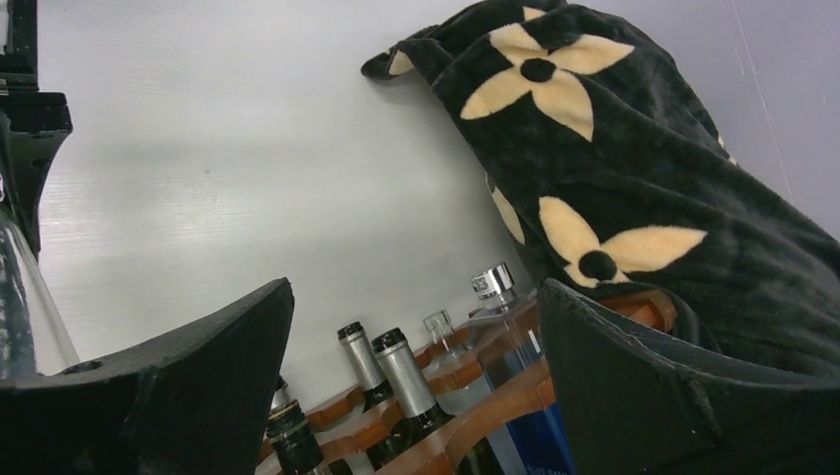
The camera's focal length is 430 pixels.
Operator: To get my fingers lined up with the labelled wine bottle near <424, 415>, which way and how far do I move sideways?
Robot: Right 7 millimetres
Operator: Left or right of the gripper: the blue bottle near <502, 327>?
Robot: Right
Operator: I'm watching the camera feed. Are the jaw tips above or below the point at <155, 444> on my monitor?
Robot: Above
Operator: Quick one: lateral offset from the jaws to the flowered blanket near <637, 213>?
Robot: Right 189 millimetres
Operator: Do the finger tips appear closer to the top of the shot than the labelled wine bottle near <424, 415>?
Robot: Yes
